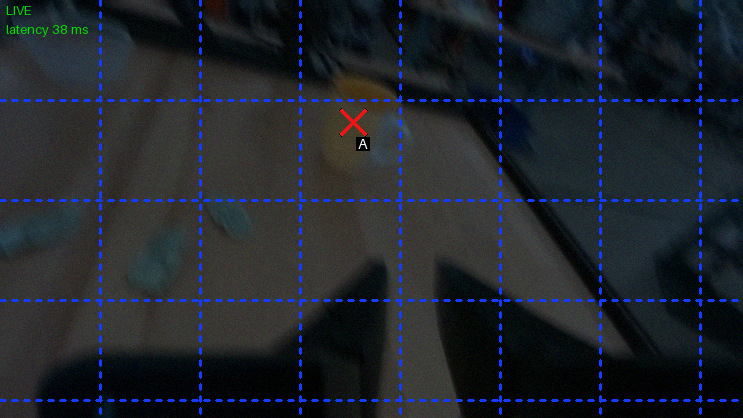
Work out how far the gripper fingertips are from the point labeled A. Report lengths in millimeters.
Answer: 353 mm
